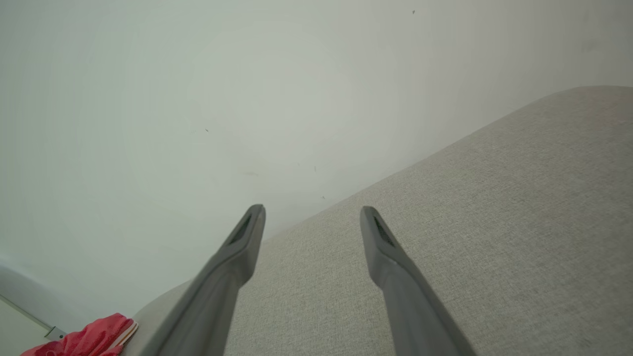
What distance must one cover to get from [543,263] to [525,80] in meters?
0.595

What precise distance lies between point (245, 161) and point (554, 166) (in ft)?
2.000

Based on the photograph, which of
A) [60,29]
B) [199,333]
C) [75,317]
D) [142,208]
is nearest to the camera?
[199,333]

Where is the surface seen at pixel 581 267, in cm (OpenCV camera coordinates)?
(18.4, 6.1, 15.9)

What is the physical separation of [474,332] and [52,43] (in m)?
0.935

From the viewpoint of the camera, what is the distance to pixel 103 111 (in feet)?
2.025

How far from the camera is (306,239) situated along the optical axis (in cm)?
38.7

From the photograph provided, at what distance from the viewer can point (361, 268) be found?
0.877 feet

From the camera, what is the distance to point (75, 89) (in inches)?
23.35

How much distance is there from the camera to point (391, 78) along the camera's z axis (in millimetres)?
568

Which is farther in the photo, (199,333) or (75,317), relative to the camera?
(75,317)

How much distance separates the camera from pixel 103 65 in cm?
56.8

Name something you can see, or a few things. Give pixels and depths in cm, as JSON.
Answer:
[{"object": "garment", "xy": [89, 338], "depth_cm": 40.2}]

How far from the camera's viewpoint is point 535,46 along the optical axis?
53.0 centimetres

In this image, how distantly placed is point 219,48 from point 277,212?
0.457 meters

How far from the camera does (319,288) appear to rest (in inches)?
10.94

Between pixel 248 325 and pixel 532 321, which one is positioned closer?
pixel 532 321

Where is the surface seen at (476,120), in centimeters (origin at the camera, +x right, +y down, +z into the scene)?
(41.2, -14.6, 61.1)
